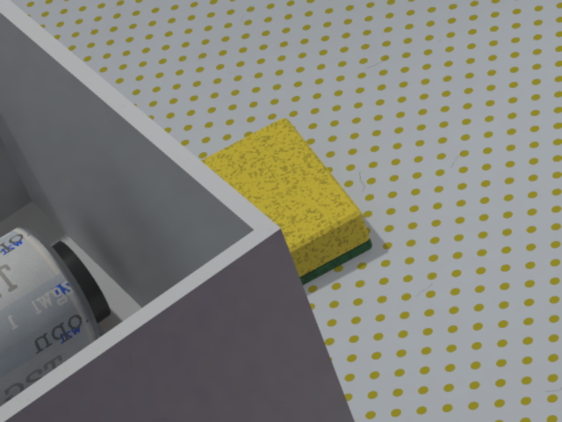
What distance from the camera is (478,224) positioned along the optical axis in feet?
3.85

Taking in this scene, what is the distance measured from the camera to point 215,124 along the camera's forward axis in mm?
1298

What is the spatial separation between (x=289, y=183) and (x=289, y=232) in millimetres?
40

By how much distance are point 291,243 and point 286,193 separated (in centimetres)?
4.2

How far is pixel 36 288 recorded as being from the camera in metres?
1.02

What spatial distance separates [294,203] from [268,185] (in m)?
0.03

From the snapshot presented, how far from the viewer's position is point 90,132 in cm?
104.5

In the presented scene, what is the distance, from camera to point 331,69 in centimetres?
130.6

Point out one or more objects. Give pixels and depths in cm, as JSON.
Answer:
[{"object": "sponge", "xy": [295, 197], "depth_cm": 118.5}]

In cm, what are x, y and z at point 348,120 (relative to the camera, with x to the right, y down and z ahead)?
(4.1, -5.5, 126.7)

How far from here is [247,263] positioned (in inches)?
34.86

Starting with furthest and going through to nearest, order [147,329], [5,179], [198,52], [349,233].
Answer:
1. [198,52]
2. [5,179]
3. [349,233]
4. [147,329]

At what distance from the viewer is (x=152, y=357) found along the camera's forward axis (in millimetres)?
880

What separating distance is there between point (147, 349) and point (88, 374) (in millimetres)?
29

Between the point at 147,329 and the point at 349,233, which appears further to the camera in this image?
the point at 349,233

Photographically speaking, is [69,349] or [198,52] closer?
[69,349]

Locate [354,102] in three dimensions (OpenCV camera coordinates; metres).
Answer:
(0.045, -0.066, 1.278)

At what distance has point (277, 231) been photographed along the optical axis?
0.89 metres
